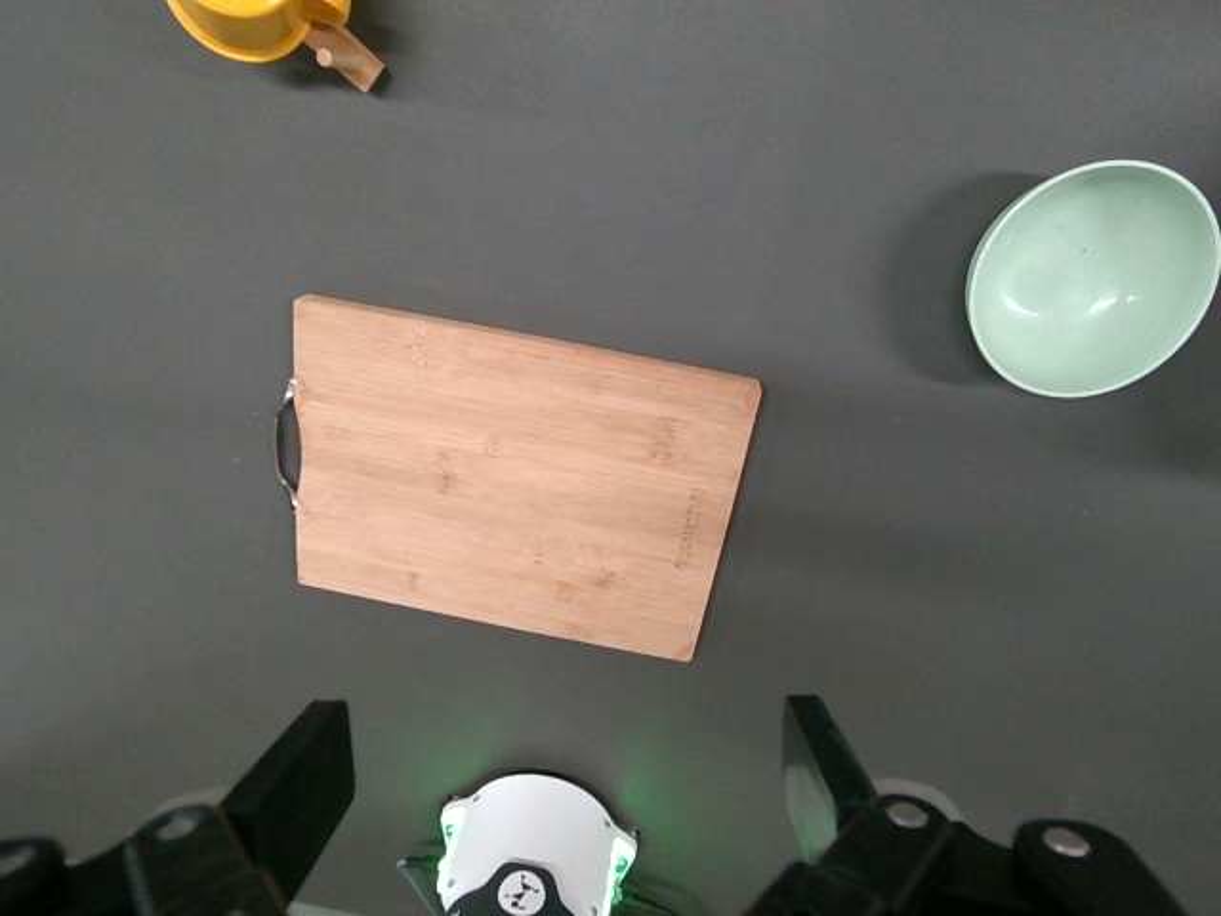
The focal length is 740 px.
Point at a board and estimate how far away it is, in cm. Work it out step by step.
Location: (502, 478)
Endpoints: (301, 438), (728, 522)
Size in pixels = sqrt((728 - 301)^2 + (522 - 438)^2) = 435 px
Actual size: about 32.7 cm
Distance from the camera = focal length * actual size / size in pixels = 740 * 32.7 / 435 = 55.6 cm
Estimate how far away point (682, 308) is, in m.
0.502
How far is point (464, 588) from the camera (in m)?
0.596
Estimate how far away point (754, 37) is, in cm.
43.7
